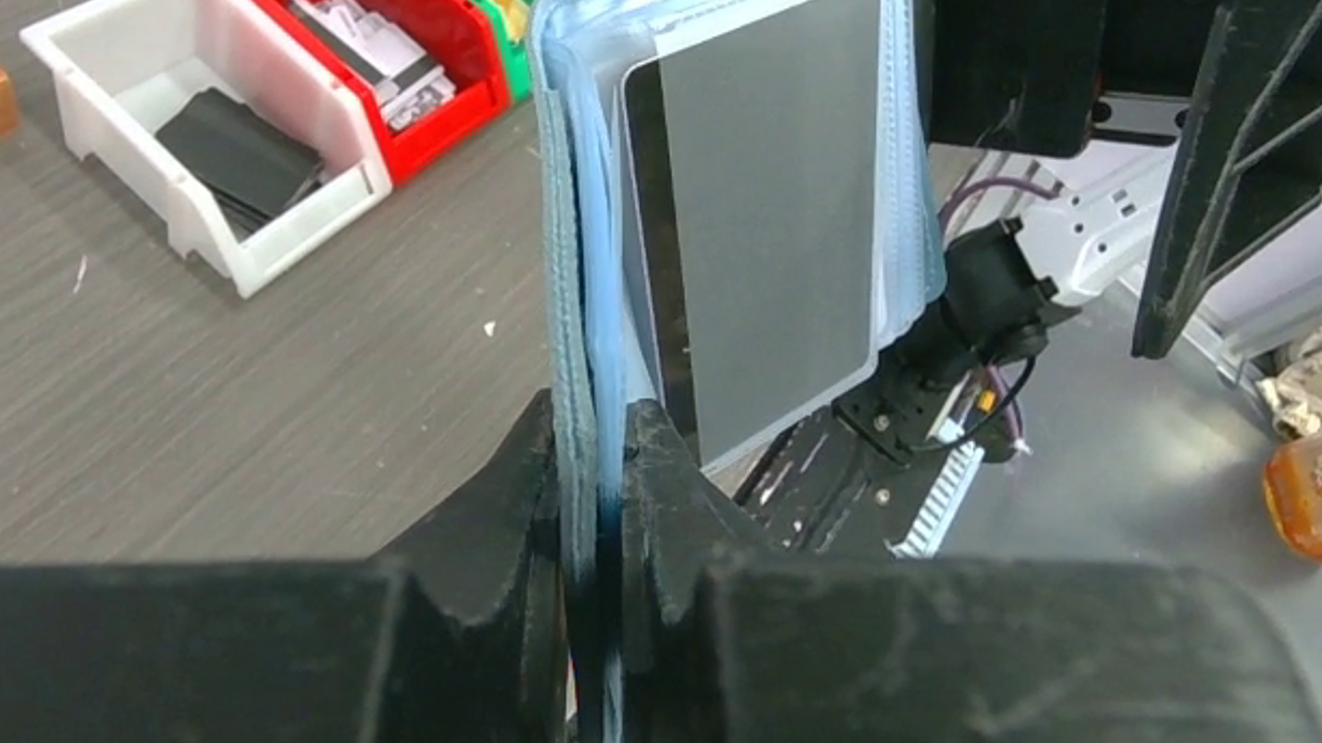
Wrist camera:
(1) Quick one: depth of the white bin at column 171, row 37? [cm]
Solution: 58.9
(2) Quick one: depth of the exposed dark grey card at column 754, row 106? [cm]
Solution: 15.1
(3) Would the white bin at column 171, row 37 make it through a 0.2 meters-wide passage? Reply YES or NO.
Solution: YES
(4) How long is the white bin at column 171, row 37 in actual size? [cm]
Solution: 18.8
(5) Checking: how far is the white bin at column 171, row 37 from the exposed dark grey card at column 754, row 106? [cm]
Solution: 54.8
